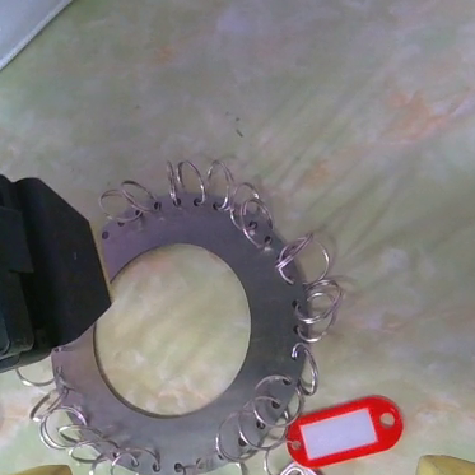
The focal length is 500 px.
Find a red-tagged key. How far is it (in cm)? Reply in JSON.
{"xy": [363, 427], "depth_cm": 20.5}
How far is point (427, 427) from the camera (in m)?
0.199
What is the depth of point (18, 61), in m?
0.322
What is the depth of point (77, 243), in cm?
17.5
